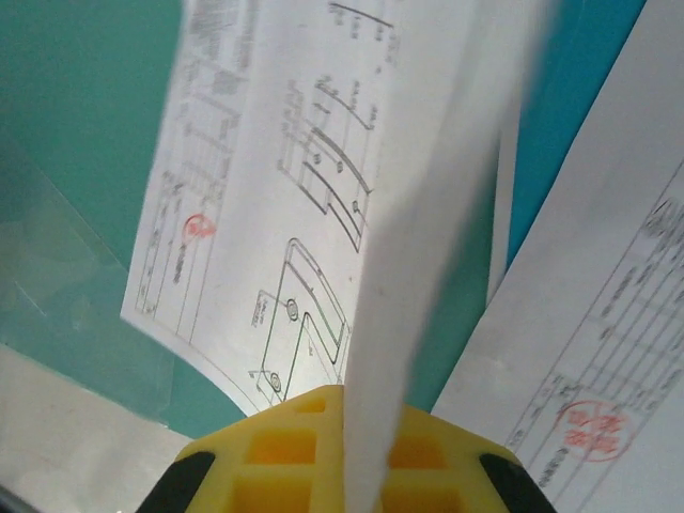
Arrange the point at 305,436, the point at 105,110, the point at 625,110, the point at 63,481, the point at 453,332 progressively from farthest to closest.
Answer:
the point at 63,481
the point at 105,110
the point at 453,332
the point at 625,110
the point at 305,436

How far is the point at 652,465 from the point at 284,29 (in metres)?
0.217

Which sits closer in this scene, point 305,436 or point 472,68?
point 305,436

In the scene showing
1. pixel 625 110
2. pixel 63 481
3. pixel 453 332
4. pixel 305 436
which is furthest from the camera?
pixel 63 481

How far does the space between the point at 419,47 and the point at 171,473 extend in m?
0.163

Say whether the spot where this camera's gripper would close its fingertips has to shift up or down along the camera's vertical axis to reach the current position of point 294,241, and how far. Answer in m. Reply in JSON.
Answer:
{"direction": "up", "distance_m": 0.041}

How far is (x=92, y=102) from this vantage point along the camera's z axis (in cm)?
20.8

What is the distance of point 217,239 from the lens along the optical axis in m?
0.206

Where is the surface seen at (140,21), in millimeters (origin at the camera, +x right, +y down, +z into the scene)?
(-90, -105, 187)

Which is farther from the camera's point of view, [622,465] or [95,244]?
[95,244]

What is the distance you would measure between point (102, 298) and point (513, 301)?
0.710ft

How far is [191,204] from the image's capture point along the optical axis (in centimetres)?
20.5

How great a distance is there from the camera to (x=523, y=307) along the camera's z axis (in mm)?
152

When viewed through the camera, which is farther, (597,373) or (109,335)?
(109,335)

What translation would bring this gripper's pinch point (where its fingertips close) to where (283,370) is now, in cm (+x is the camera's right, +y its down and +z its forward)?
(-2.9, 2.3, 11.5)

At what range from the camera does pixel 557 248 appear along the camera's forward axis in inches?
5.65

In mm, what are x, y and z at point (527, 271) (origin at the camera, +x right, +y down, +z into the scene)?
(67, 5, 149)

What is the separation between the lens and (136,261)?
0.222m

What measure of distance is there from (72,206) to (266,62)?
139 millimetres

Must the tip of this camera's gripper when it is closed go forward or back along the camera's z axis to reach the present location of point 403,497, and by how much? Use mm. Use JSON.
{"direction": "back", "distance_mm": 35}

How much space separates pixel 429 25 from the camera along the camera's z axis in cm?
15.9

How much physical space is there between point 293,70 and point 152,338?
159mm

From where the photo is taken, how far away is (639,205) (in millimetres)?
132

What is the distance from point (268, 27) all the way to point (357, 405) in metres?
0.158

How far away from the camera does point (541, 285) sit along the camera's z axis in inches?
5.83

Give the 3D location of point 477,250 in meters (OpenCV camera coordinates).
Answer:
(0.050, -0.002, 0.154)

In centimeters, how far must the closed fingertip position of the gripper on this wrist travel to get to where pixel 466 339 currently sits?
8.4
